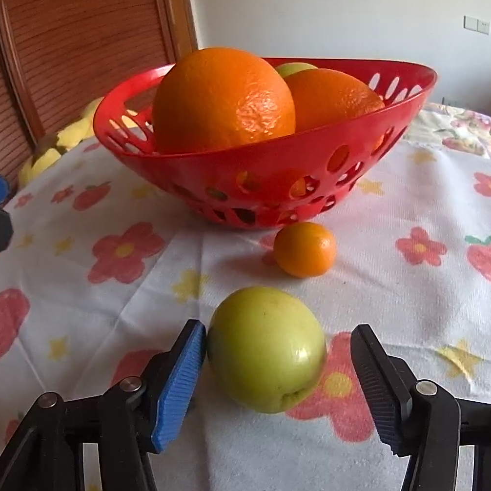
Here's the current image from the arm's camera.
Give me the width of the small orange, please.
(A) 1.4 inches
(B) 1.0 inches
A
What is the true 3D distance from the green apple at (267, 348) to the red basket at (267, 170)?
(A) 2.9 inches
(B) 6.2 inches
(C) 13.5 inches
A
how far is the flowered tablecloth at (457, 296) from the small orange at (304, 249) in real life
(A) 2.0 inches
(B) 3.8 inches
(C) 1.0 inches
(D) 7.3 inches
B
